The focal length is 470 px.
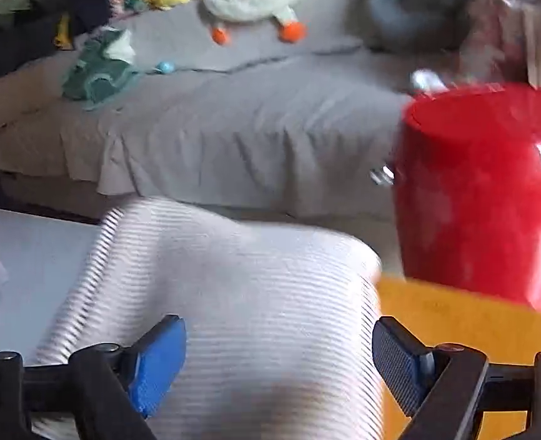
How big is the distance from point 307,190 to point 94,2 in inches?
72.19

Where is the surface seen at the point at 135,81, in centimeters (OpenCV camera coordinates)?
(-54.9, -56.2, 178.7)

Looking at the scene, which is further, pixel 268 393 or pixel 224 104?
pixel 224 104

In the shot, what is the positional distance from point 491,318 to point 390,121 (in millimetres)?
620

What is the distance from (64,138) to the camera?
1.496m

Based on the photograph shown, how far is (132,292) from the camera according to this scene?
0.225m

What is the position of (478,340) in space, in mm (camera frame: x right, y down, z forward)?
(120, 69, 243)

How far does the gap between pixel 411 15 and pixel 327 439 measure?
49.17 inches

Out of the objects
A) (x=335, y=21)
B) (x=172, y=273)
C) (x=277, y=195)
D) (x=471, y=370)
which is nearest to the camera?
(x=471, y=370)

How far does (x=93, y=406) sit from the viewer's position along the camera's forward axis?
0.072 meters

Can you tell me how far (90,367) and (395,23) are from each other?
1.293 metres

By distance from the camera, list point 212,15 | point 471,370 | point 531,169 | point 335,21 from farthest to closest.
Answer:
point 212,15 → point 335,21 → point 531,169 → point 471,370

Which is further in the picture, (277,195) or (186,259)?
(277,195)

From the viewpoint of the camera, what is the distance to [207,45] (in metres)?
1.715

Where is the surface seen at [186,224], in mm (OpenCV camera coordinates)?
(-48, 2, 262)

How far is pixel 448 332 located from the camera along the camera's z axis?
0.838 feet

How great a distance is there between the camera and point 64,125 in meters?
1.507

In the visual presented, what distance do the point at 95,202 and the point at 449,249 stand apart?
4.399ft

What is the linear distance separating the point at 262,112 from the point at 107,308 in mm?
867

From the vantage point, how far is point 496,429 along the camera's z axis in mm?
186

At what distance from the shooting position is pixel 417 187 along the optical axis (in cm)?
48.1

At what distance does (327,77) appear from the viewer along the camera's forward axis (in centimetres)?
112.4
